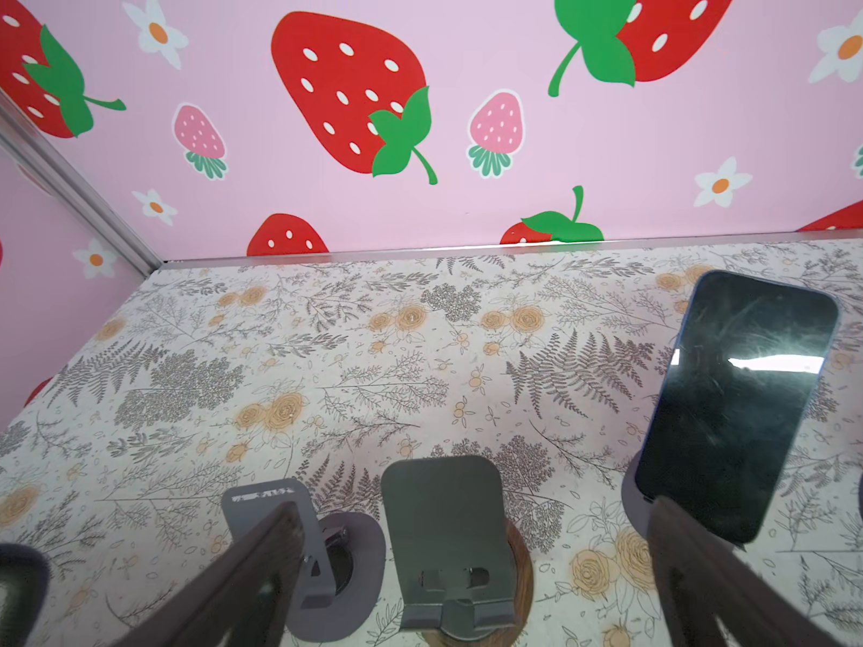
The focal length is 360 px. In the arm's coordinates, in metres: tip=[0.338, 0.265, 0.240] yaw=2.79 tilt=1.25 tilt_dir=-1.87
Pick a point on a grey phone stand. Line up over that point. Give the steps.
Grey phone stand: pixel (444, 495)
Going straight down, the gripper lands at: (518, 620)
Error right in the picture ≈ -0.033 m
Error up in the picture ≈ 0.046 m
Picture right, in the arm's axes = (cos(yaw), sin(yaw)) = (cos(2.79), sin(2.79)) = (-0.939, 0.344)
Picture up, in the arm's axes = (-sin(yaw), cos(yaw)) = (-0.344, -0.939)
Move = error right × picture right + error up × picture up = -0.033 × (-0.939, 0.344) + 0.046 × (-0.344, -0.939) = (0.015, -0.055) m
Target = tip + move = (0.338, 0.265) + (0.015, -0.055) = (0.353, 0.210) m
Length of the move = √(0.015² + (-0.055)²) = 0.057 m
Lined up already (within 0.02 m)? 0.057 ≥ 0.02, so no
